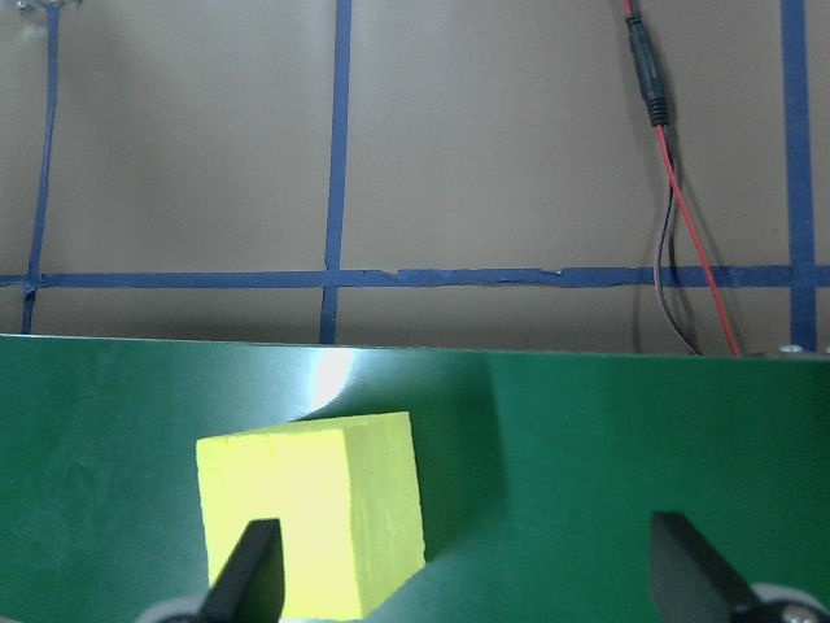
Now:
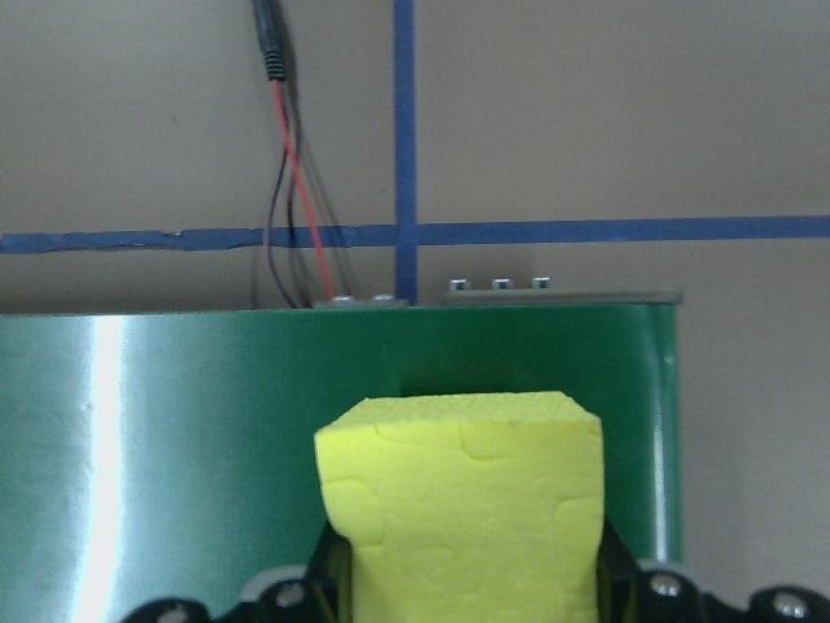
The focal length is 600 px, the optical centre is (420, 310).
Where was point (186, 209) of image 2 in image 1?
[566, 249]
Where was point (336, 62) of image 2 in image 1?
[721, 104]
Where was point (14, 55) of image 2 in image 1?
[407, 113]
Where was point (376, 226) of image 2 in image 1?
[768, 266]
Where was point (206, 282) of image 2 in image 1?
[587, 318]
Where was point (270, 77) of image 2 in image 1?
[654, 123]
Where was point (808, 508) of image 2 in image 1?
out of view
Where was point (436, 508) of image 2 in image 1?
out of view
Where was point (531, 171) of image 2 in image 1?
out of view
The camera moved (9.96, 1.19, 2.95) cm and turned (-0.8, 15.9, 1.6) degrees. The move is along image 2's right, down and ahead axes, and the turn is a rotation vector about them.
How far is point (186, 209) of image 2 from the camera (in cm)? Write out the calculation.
In image 1: (566, 249)
Lens distortion: small
With the camera's turn undone = (566, 249) rotated by (0.8, -15.9, -1.6) degrees = (395, 241)
Disparity in x = 395 - 186 = 209 px
Pixels from centre = 395 - 420 = -25 px
Depth = (focal length × move right - pixels from centre × move ahead) / disparity = (600 × 9.96 - (-25) × 2.95) / 209 = (5976 - (-73.75)) / 209 = 6049.75 / 209 = 28.9 cm
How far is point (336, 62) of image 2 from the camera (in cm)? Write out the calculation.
In image 1: (721, 104)
Lens distortion: small
With the camera's turn undone = (721, 104) rotated by (0.8, -15.9, -1.6) degrees = (529, 108)
Disparity in x = 529 - 336 = 193 px
Pixels from centre = 529 - 420 = 109 px
Depth = (focal length × move right - pixels from centre × move ahead) / disparity = (600 × 9.96 - 109 × 2.95) / 193 = (5976 - 321.55) / 193 = 5654.45 / 193 = 29.3 cm
